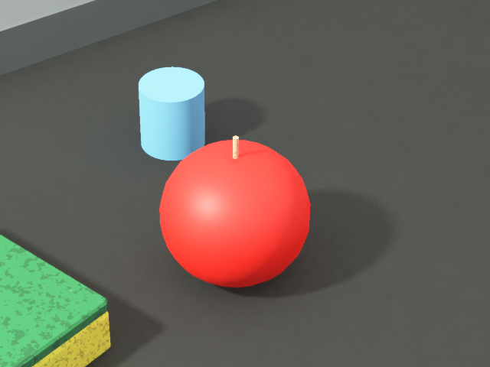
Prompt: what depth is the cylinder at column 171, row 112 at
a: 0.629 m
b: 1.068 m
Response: a

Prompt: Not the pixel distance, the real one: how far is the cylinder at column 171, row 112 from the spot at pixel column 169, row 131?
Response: 0.011 m

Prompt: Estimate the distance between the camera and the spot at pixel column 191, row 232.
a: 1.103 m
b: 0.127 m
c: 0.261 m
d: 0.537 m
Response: d

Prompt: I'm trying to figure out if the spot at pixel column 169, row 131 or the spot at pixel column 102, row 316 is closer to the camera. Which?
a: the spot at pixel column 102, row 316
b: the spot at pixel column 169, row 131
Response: a

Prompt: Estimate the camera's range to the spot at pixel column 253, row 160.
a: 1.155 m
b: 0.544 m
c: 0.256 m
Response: b

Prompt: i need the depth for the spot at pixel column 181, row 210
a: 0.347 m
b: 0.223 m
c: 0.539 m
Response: c

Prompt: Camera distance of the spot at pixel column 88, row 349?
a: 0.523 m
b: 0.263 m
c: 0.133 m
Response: a

